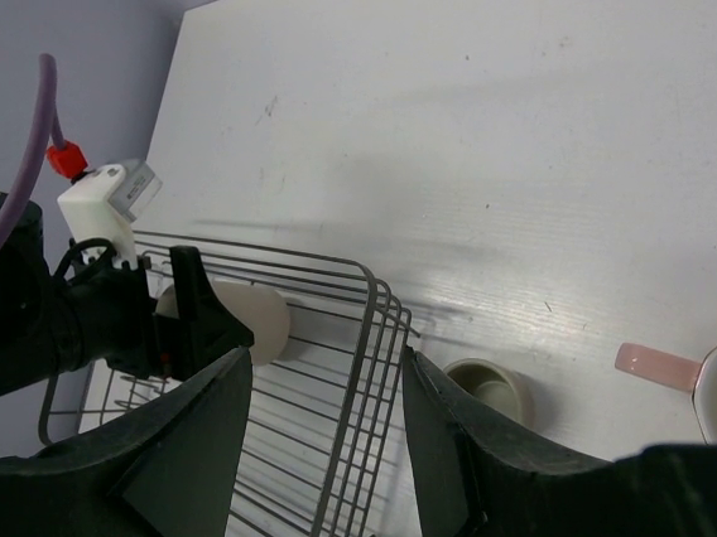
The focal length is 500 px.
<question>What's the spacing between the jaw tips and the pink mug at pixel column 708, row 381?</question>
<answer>176 millimetres</answer>
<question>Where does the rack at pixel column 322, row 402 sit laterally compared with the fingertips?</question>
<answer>left: 14 millimetres</answer>
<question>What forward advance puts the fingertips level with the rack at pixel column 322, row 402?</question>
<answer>143 millimetres</answer>
